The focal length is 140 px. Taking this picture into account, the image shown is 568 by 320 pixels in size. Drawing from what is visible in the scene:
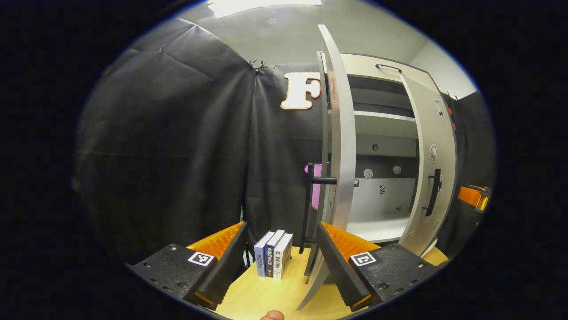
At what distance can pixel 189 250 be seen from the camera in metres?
0.061

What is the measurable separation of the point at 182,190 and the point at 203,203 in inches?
4.22

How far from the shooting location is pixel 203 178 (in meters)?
0.430

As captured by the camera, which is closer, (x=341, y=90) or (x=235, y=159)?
(x=341, y=90)

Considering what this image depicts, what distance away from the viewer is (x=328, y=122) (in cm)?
30.7

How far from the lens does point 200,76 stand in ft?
1.097

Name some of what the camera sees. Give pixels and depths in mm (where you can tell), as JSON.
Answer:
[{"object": "pale wooden tabletop", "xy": [266, 295]}, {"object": "grey cabinet", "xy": [386, 134], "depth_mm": 506}]

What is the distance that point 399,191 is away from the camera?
1.636 ft

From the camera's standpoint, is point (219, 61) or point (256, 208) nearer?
point (219, 61)

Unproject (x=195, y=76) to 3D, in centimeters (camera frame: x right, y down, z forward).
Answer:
(-28.2, -31.2, 31.3)

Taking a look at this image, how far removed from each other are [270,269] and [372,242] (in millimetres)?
397

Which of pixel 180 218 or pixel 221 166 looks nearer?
pixel 180 218

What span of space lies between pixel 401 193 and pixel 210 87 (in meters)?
0.969

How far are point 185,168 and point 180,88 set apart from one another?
10.85 inches

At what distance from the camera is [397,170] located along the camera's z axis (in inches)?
19.98

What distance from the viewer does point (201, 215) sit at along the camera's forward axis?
1.343ft

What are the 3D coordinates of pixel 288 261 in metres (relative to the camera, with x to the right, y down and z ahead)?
(0.025, 0.534, 0.519)

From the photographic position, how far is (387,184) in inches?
20.68
